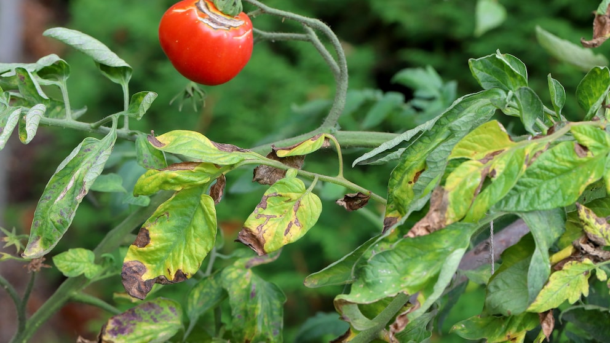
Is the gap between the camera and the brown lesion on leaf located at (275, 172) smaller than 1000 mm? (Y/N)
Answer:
Y
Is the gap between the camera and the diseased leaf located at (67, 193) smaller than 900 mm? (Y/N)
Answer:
Y
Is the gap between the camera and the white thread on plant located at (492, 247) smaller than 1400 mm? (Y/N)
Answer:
Y
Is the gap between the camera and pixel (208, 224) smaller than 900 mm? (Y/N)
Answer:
Y
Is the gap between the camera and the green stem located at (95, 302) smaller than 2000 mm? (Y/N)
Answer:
Y
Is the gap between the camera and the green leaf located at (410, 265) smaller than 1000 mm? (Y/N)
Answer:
Y
